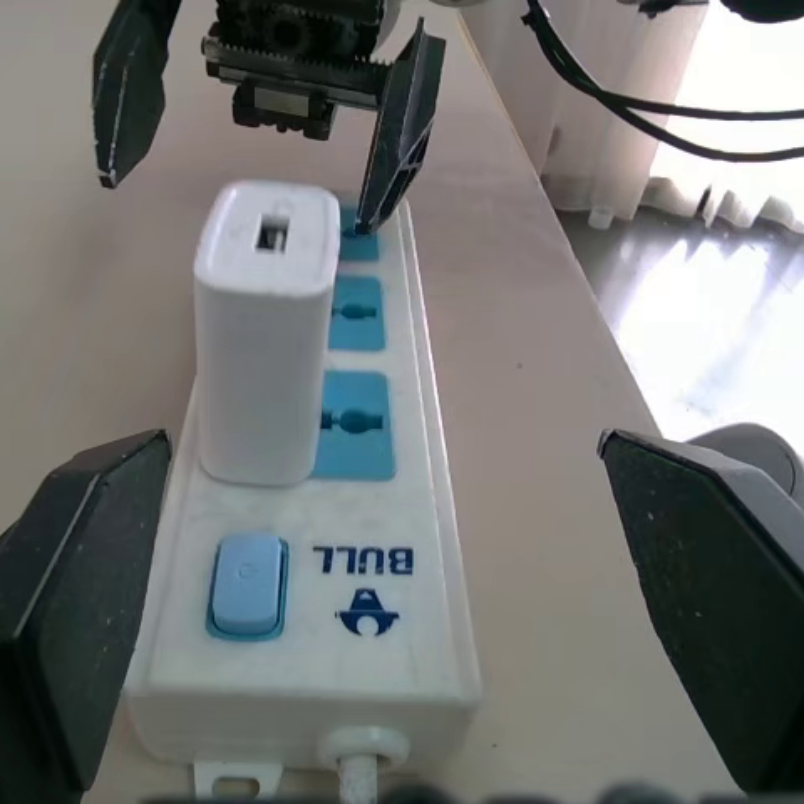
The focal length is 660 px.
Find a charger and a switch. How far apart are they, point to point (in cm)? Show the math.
Charger: at (268, 337), depth: about 11.1 cm
Switch: at (248, 588), depth: about 11.5 cm
Offset across the image: about 4.4 cm
Depth offset = 11.5 - 11.1 = 0.4 cm
Distance = sqrt(offset across the image^2 + depth offset^2) = sqrt(4.4^2 + 0.4^2) = 4.4 cm
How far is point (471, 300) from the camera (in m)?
0.233
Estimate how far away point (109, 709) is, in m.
0.075
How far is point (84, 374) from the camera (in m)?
0.193
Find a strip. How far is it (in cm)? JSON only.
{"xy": [429, 578], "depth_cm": 12.0}
